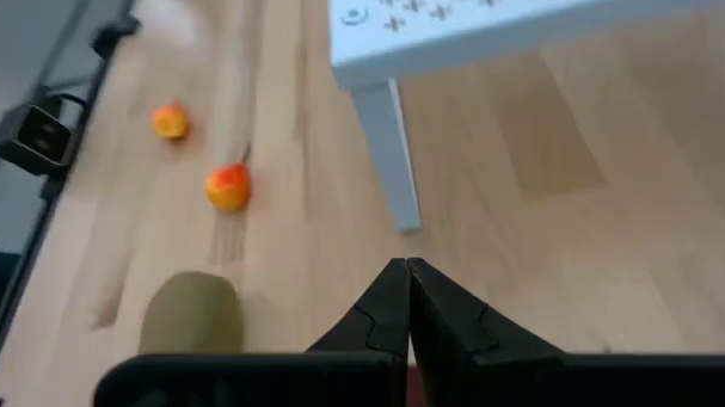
Question: So how much further back is pixel (20, 69) than pixel (217, 65), then, in m? Answer in a sentence.
Answer: The range offset of pixel (20, 69) beyond pixel (217, 65) is 1.758 m.

Question: For this image, determine the depth of pixel (221, 38). (in m) Answer in a sentence.
Answer: The range from the camera to pixel (221, 38) is 0.407 m.

Question: Camera-to-pixel (426, 13) range, in m? Answer in a sentence.
Answer: From the viewpoint of this photo, pixel (426, 13) is 0.130 m away.

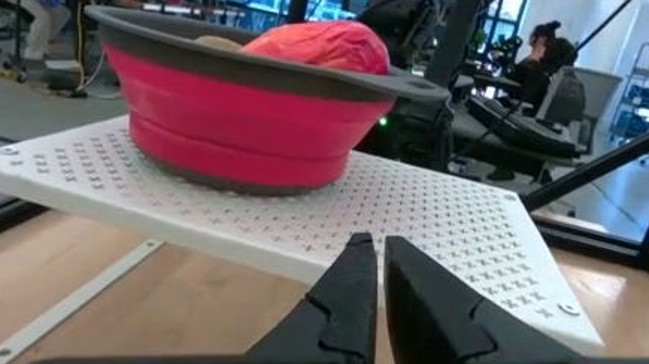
Question: So how much further back is pixel (373, 145) than pixel (217, 240), then, in m? Answer in a sentence.
Answer: The range offset of pixel (373, 145) beyond pixel (217, 240) is 0.443 m.

Question: For this image, determine the depth of pixel (282, 103). (in m) Answer in a sentence.
Answer: The range from the camera to pixel (282, 103) is 0.232 m.

Question: Camera-to-pixel (417, 106) range, in m? Answer in a sentence.
Answer: From the viewpoint of this photo, pixel (417, 106) is 0.680 m away.

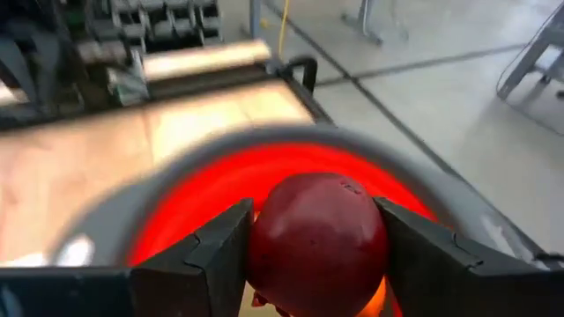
Question: So how much further back is pixel (450, 127) than pixel (199, 146), then, in m? Answer in a sentence.
Answer: The range offset of pixel (450, 127) beyond pixel (199, 146) is 1.722 m.

Question: For this image, determine the depth of pixel (499, 94). (in m) Answer in a sentence.
Answer: The range from the camera to pixel (499, 94) is 2.218 m.

Question: Camera-to-pixel (283, 136) range, in m? Answer in a sentence.
Answer: From the viewpoint of this photo, pixel (283, 136) is 0.206 m away.

